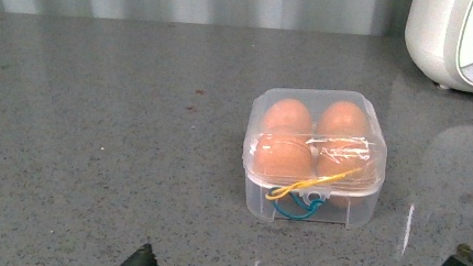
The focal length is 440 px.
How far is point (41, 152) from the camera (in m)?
0.388
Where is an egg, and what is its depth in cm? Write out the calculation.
Location: (288, 114)
Endpoints: (266, 114), (312, 117)
Size in pixels = √((312 − 266)² + (117 − 114)²) = 46 px
Real size ≈ 3.6 cm
Depth = focal length × real size ÷ size in pixels = 440 × 3.6 ÷ 46 = 34.4 cm
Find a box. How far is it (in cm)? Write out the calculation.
Location: (316, 151)
Endpoints: (243, 150), (385, 162)
Size in pixels = √((385 − 243)² + (162 − 150)²) = 143 px
Real size ≈ 10.1 cm
Depth = focal length × real size ÷ size in pixels = 440 × 10.1 ÷ 143 = 31.1 cm
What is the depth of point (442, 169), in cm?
39.3
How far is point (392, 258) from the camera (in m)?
0.293
